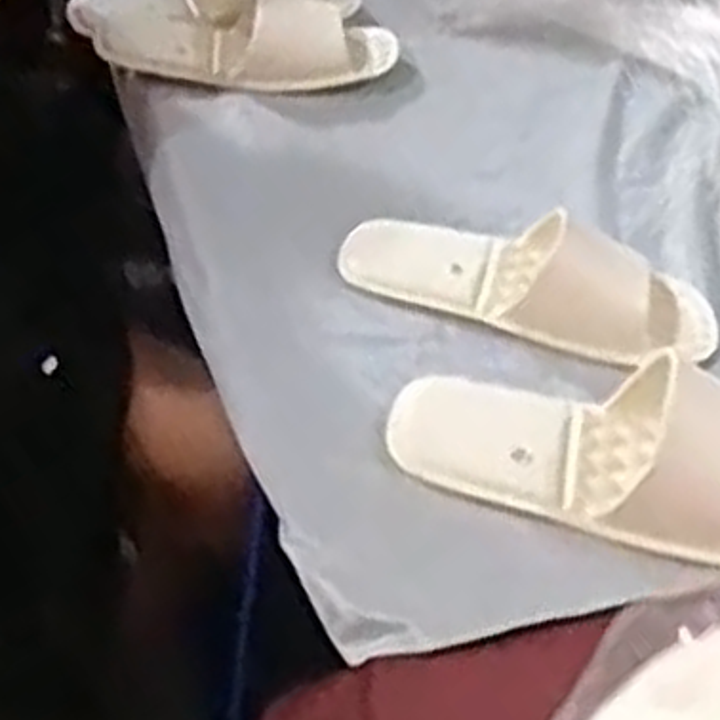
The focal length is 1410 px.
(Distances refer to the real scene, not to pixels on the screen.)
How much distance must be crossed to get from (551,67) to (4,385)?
549 millimetres

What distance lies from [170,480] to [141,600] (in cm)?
31.7

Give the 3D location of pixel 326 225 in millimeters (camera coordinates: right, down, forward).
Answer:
(-23, -92, 955)

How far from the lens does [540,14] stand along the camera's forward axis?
1.215 metres

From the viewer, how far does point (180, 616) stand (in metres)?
1.478

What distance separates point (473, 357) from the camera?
856 mm

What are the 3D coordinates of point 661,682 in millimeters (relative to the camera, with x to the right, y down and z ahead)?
(91, 96, 445)

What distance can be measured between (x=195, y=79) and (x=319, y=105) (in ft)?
0.340

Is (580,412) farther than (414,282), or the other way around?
(414,282)

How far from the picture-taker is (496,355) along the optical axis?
86.3cm

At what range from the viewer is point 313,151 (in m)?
1.030

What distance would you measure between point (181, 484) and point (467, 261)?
0.378m

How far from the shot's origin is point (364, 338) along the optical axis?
0.866 m

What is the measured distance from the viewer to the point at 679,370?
29.72 inches

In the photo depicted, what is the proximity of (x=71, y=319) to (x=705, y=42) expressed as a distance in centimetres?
59.4

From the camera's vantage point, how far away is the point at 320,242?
0.941 m

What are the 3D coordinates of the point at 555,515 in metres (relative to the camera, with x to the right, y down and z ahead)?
(0.100, 0.078, 0.743)

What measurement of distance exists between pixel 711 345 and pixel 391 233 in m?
0.216

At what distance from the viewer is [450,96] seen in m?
1.112
